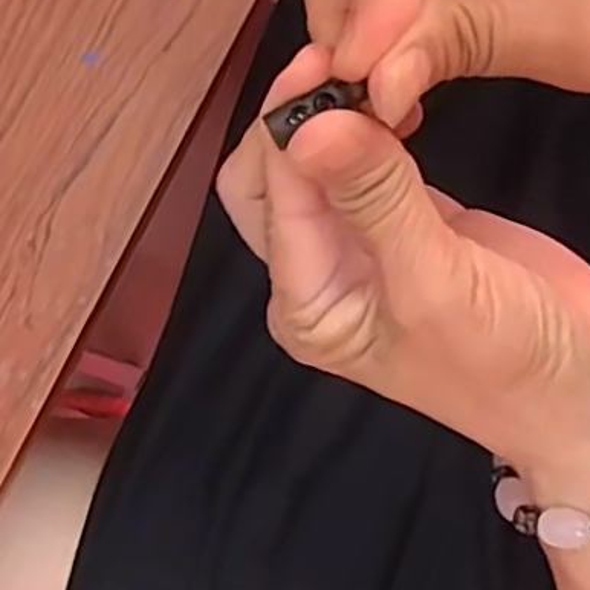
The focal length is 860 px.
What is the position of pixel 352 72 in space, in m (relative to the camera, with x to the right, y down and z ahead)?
(0.012, -0.048, 0.183)

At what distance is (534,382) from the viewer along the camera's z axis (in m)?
0.207

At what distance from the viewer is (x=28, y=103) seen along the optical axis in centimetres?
29.0

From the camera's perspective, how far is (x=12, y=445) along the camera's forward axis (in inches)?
11.22

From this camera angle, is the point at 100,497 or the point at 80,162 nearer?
the point at 80,162

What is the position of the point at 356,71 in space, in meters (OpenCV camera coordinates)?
(0.013, -0.049, 0.183)

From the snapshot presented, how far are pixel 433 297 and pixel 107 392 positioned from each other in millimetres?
626

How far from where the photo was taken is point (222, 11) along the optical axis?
286 millimetres

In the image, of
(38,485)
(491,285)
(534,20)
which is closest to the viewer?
(534,20)

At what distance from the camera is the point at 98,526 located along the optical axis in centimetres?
36.2

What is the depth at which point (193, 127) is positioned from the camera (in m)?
0.290

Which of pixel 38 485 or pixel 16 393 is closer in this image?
pixel 16 393

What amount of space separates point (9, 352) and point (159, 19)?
12.2 centimetres

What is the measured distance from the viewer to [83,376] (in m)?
0.778

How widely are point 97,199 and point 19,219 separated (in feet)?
0.088

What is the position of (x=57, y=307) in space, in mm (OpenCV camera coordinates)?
(-78, 4, 287)

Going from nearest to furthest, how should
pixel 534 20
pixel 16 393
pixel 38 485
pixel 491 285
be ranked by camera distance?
pixel 534 20
pixel 491 285
pixel 16 393
pixel 38 485

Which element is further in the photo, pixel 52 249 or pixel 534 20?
pixel 52 249

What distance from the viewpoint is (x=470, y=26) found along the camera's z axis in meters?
0.184

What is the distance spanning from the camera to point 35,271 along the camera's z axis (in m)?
0.287

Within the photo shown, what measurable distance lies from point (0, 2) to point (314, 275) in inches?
6.29

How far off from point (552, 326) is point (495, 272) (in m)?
0.019

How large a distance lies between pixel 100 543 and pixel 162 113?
18.2 centimetres
